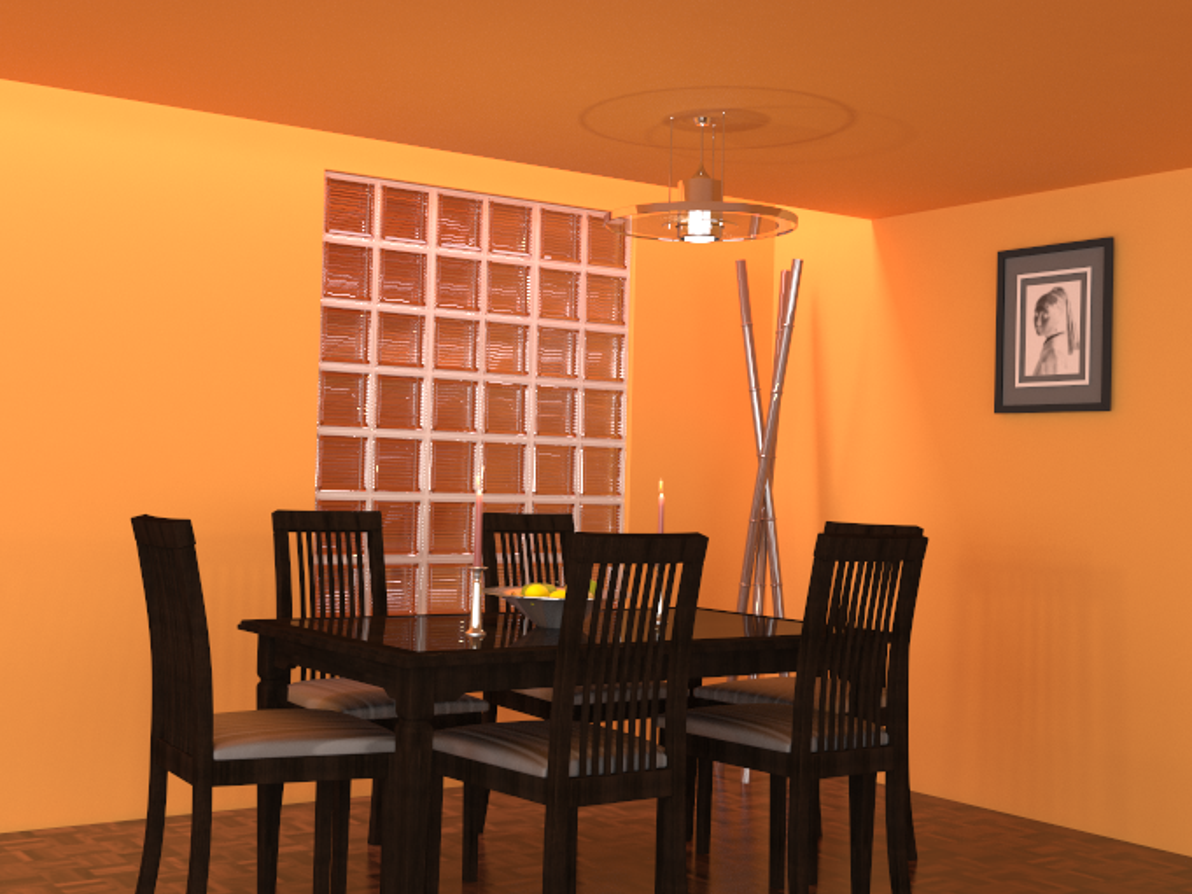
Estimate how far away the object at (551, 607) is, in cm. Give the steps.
Endpoints: (490, 593), (598, 592)
True size ~ 23.1 cm
Apparent size = sqrt((598 - 490)**2 + (593 - 592)**2) = 108 px
Focal length ~ 1550 px
Depth = focal length * true size / apparent size = 1550 * 23.1 / 108 = 331.5 cm
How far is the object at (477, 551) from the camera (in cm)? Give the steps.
Endpoints: (477, 465), (475, 636)
True size ~ 34.2 cm
Apparent size = sqrt((477 - 475)**2 + (636 - 465)**2) = 171 px
Depth = focal length * true size / apparent size = 1550 * 34.2 / 171 = 310.0 cm
